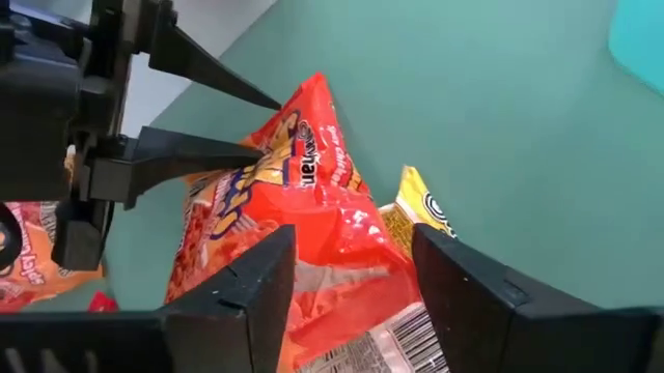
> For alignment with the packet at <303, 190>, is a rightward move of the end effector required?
no
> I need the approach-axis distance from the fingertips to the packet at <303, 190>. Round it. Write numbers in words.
four centimetres
